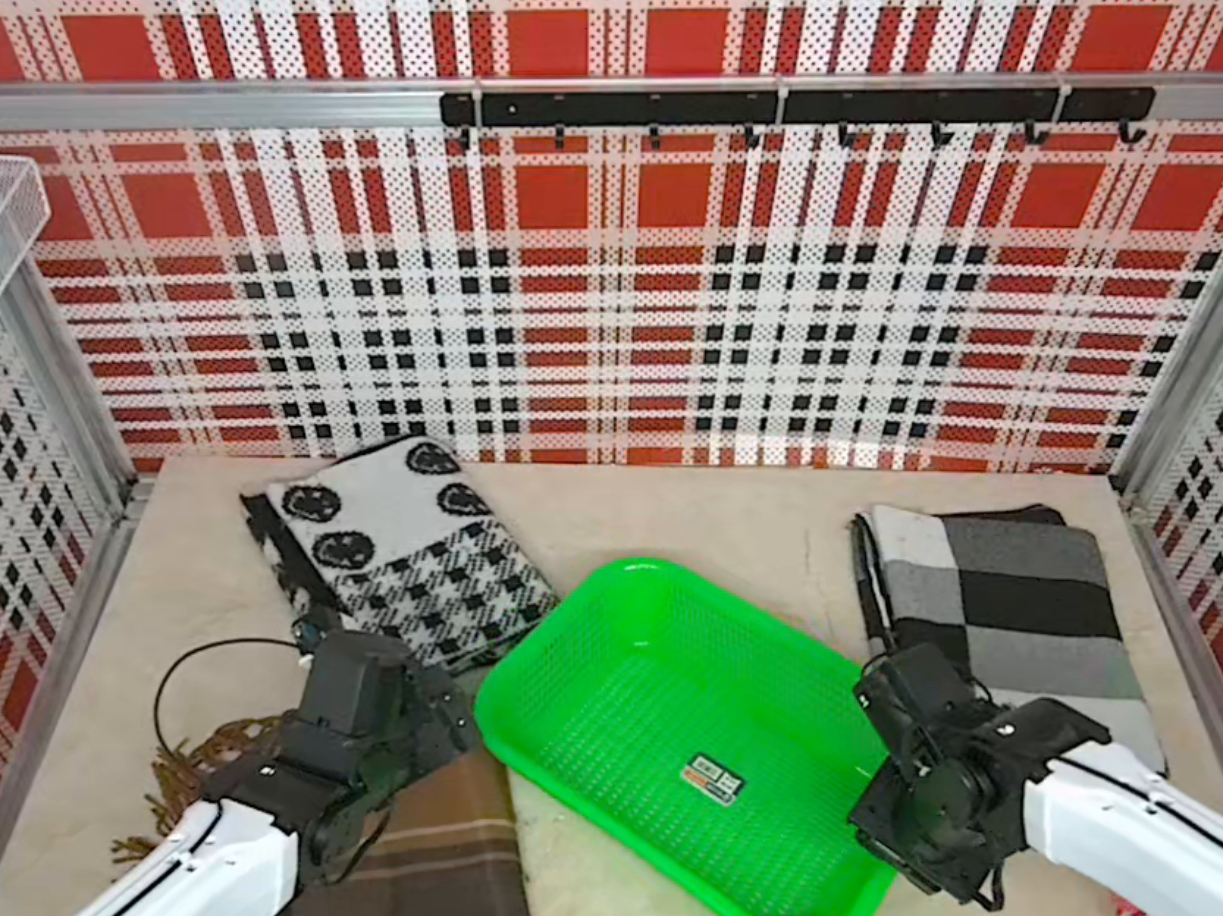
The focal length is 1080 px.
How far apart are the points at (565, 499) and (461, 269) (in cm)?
28.5
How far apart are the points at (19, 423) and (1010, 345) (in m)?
1.040
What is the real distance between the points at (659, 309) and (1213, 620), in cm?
67.3
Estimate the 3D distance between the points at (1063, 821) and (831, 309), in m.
0.694
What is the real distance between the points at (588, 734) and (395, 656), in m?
0.375
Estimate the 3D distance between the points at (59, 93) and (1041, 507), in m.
1.049
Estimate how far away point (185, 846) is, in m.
0.561
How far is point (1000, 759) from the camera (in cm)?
60.4
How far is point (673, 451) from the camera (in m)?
1.276
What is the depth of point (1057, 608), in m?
1.107
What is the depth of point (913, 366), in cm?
118.4
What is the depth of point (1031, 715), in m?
0.632
